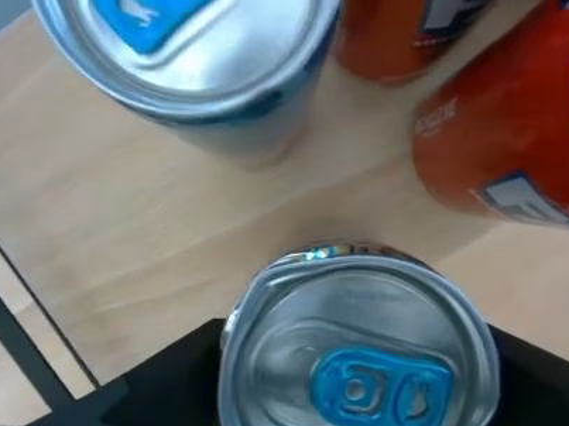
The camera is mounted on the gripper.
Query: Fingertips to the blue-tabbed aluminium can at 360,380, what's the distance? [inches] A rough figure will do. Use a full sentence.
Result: The gap between the jaw tips and the blue-tabbed aluminium can at 360,380 is about 1 inch.
